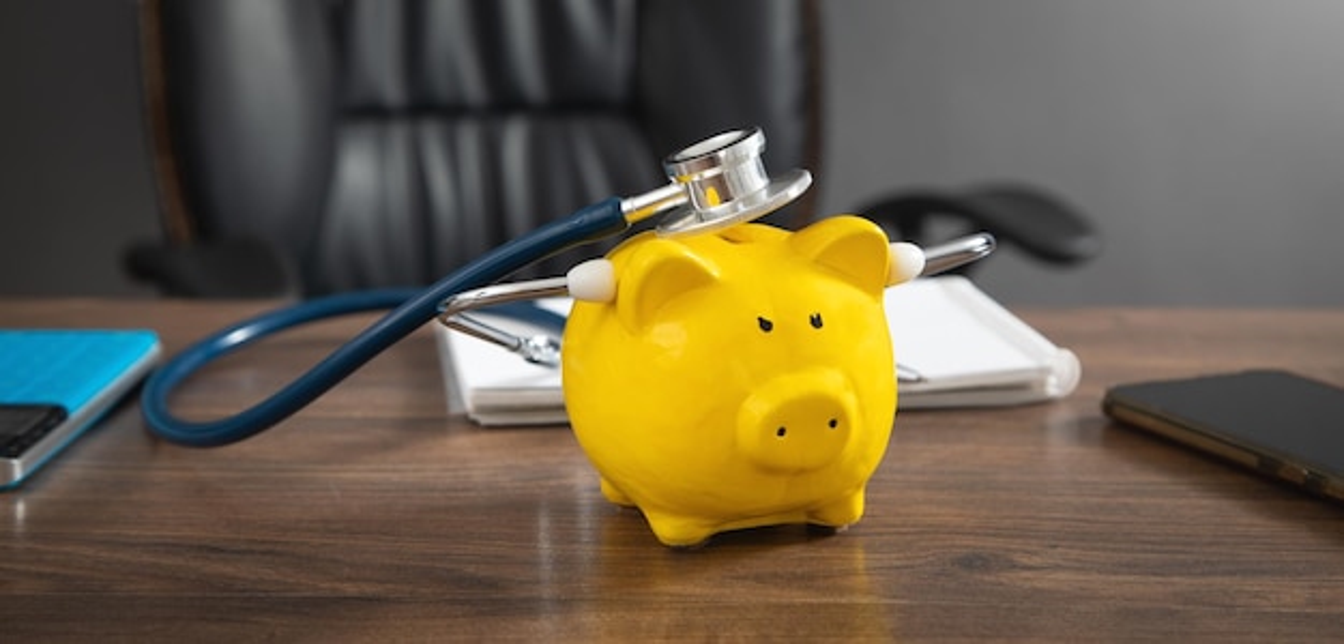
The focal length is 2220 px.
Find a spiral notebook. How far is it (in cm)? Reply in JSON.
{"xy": [919, 327], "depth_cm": 89.0}
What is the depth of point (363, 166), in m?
1.308
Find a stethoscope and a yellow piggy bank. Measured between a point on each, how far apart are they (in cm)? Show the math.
Stethoscope: at (683, 200), depth ~ 66.0 cm
Yellow piggy bank: at (739, 376), depth ~ 63.6 cm
Gap in the image plane ~ 5.4 cm
Depth gap = 66.0 - 63.6 = 2.4 cm
Distance = sqrt(gap in the image plane**2 + depth gap**2) = sqrt(5.4**2 + 2.4**2) = 5.9 cm
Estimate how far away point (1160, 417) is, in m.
0.780
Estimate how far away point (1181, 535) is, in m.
0.695
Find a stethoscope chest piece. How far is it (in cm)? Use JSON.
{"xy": [726, 183], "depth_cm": 63.9}
